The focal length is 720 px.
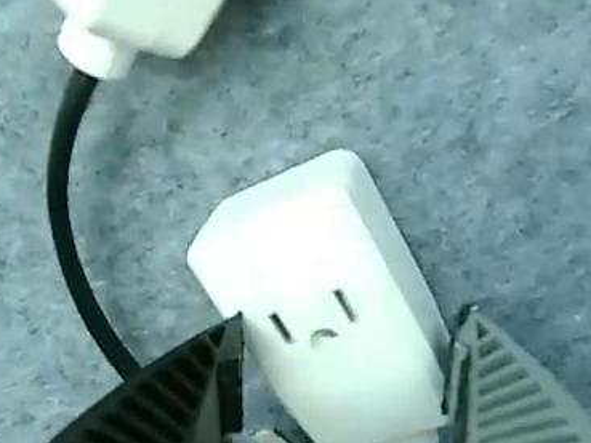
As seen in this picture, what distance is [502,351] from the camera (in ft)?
0.356

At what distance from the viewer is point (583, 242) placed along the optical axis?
11.8 centimetres

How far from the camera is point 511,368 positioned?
106 mm

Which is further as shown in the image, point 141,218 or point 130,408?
point 141,218

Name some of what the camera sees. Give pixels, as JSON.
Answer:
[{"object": "black cable", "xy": [61, 210]}, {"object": "socket block", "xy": [324, 312]}]

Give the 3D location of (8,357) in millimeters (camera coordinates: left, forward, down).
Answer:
(56, 139, 26)

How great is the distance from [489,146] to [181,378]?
5.9 centimetres

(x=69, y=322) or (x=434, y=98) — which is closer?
(x=434, y=98)

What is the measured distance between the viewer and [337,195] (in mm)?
107

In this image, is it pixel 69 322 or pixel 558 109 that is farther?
pixel 69 322

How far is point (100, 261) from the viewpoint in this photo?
12.7cm

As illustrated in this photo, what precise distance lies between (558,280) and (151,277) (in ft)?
0.229

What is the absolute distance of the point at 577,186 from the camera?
11.3cm

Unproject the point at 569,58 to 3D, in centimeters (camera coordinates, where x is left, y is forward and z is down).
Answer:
(-3.9, 10.4, -2.3)

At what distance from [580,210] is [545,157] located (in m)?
0.011

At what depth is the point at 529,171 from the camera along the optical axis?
11.3 centimetres

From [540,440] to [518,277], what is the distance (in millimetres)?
34

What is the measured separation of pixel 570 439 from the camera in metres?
0.094
